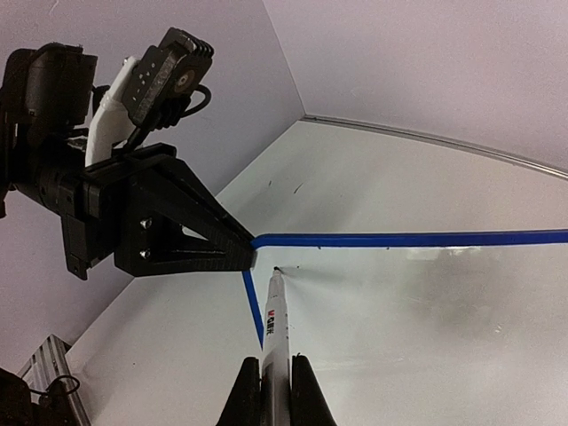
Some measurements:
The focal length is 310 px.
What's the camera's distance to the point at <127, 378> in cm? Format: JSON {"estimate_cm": 36.9}
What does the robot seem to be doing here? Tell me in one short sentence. It seems to be writing or drawing on a white surface with a marker.
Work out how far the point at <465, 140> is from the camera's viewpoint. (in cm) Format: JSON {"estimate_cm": 47.7}
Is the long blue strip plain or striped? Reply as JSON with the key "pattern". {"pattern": "plain"}
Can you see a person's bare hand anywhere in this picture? No, no bare hand is visible.
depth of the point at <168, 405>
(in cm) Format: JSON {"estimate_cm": 32.4}
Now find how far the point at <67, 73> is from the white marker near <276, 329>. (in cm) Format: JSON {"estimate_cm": 20.3}
